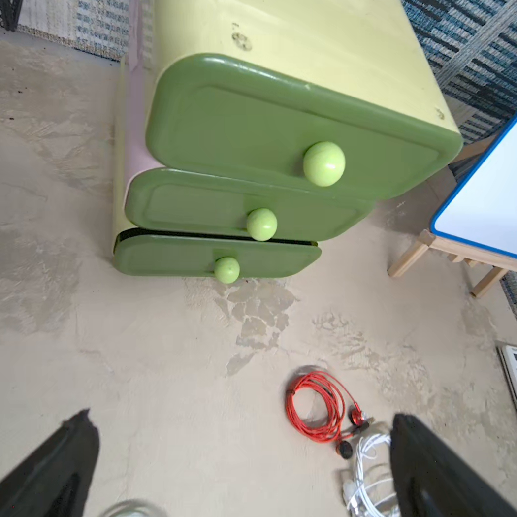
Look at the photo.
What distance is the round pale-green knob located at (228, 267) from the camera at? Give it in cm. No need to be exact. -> ~30cm
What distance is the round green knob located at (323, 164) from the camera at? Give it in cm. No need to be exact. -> ~18cm
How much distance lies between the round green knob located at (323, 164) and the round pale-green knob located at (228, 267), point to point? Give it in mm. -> ~143mm
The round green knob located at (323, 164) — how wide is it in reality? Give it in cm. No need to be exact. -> ~2cm
